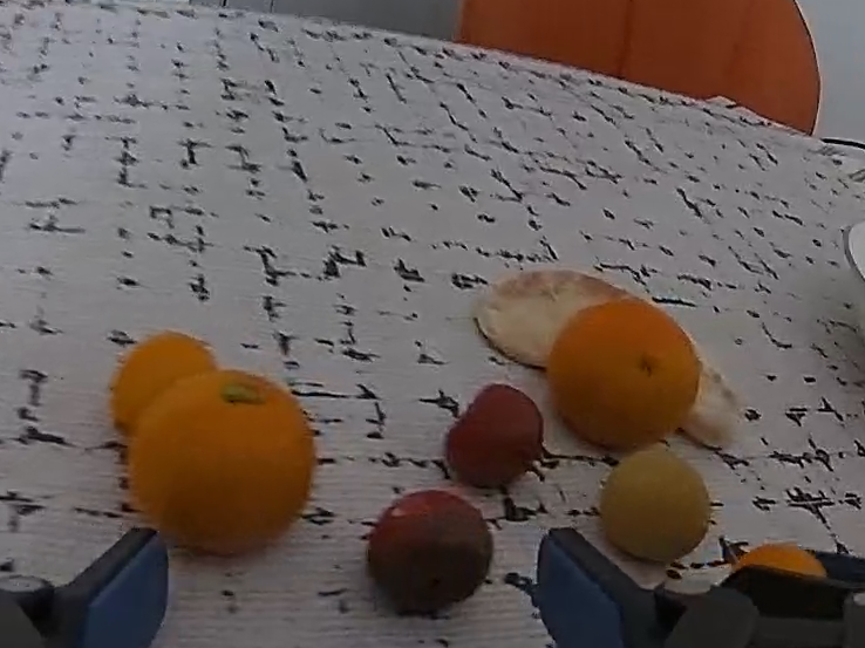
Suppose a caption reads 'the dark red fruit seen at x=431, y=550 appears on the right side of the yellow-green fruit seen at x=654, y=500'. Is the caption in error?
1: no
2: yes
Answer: 2
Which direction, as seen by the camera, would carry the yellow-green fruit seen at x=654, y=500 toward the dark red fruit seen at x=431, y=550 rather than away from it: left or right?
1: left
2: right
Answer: 1
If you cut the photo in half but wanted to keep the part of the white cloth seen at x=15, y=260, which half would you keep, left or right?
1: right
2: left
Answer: 2
